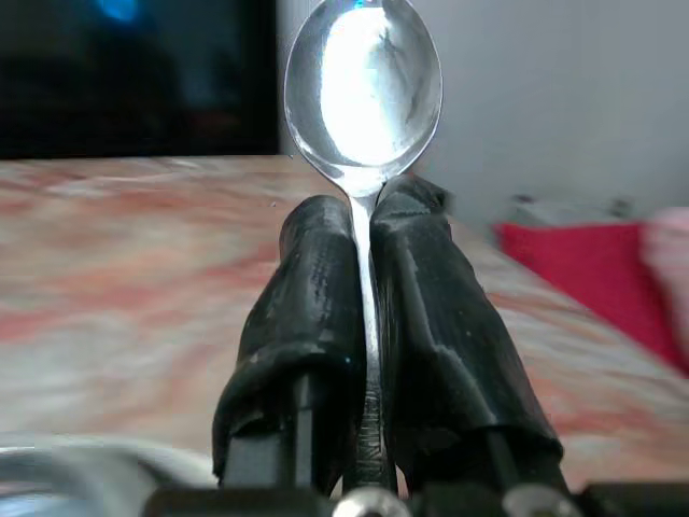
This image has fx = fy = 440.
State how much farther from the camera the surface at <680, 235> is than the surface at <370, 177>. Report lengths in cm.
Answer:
About 64.2 cm further away.
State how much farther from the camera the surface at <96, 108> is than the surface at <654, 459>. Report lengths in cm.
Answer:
About 65.3 cm further away.
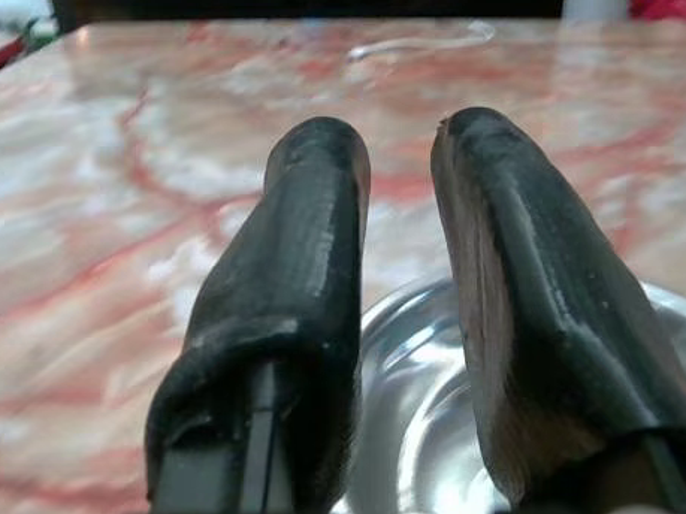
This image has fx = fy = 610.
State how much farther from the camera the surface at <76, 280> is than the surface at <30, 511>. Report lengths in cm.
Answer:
About 11.2 cm further away.
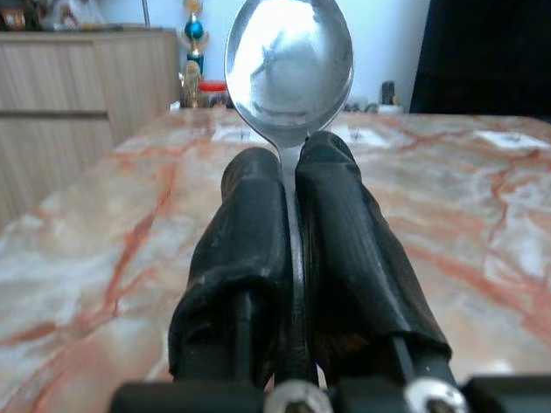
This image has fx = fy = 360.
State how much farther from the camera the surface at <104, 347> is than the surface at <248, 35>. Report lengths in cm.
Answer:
About 10.9 cm further away.
